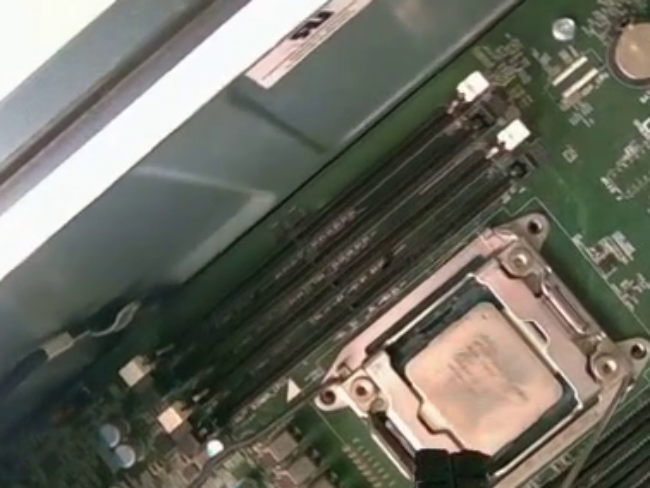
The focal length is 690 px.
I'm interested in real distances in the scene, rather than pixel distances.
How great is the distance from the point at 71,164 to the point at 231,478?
0.180m

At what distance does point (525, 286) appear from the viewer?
0.224 meters

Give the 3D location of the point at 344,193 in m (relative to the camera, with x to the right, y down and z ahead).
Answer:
(0.007, -0.018, 0.237)

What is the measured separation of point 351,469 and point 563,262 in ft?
0.341

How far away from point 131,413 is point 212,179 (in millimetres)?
122

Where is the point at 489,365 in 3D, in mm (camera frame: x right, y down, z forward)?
(55, 41, 226)

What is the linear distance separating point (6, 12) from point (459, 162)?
0.637 ft

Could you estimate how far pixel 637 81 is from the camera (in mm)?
221

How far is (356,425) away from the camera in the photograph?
0.243m

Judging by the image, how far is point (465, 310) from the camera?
23.0 cm

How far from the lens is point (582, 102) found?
0.226 meters

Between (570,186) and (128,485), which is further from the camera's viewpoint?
(128,485)

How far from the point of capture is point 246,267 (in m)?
0.247

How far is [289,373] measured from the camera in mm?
246

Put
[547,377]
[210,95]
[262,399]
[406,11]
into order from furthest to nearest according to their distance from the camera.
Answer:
[262,399], [547,377], [406,11], [210,95]

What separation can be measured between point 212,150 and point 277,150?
0.117 feet

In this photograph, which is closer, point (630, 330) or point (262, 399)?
point (630, 330)

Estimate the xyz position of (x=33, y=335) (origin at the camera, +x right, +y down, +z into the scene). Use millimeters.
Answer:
(-78, 25, 195)

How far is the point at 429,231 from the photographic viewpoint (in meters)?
0.235

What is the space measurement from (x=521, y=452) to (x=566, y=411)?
21 mm

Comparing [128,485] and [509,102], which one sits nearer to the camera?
[509,102]

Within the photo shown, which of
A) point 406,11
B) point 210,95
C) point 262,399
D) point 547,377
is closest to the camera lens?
point 210,95

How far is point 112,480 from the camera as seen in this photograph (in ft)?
0.849
